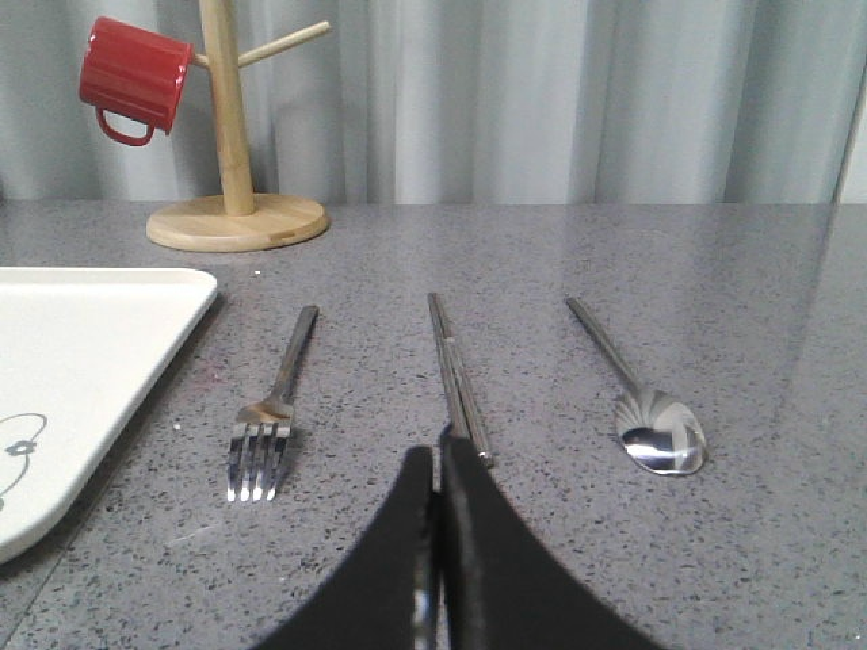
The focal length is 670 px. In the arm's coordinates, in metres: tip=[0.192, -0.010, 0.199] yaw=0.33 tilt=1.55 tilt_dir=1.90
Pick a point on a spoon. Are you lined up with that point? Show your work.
Spoon: at (657, 427)
Where the gripper would land if lowered straight down: below the image
Offset right in the image ≈ 0.097 m
Offset up in the image ≈ 0.165 m
Image right, in the arm's axes = (cos(yaw), sin(yaw)) = (cos(0.33), sin(0.33)) = (0.946, 0.324)
Image up, in the arm's axes = (-sin(yaw), cos(yaw)) = (-0.324, 0.946)
Move = offset right · image right + offset up · image up = 0.097 · (0.946, 0.324) + 0.165 · (-0.324, 0.946) = (0.038, 0.188) m
Target = tip + move = (0.192, -0.010) + (0.038, 0.188) = (0.230, 0.178) m
Length of the move = √(0.038² + 0.188²) = 0.192 m
Lined up (within 0.02 m)? 0.192 ≥ 0.02, so no
